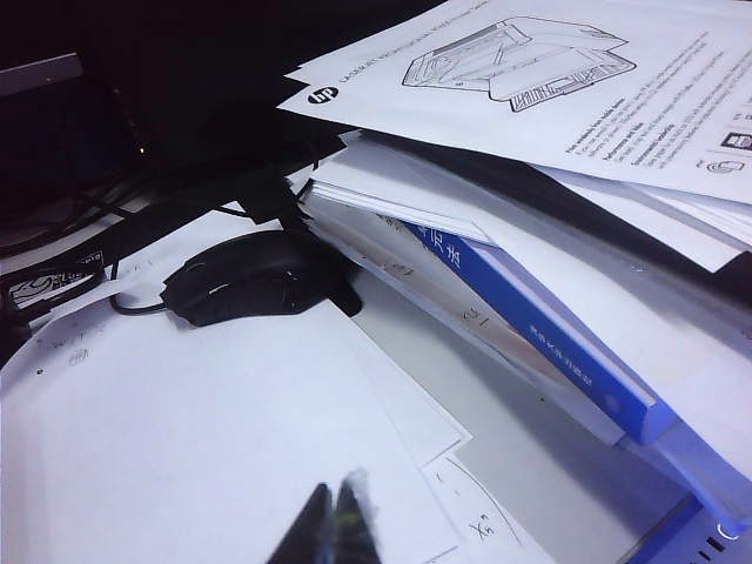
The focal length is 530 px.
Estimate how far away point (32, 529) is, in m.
0.239
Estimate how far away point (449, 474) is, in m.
0.234
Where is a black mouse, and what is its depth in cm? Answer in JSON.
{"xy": [264, 273], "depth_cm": 33.7}
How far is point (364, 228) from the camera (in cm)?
38.4
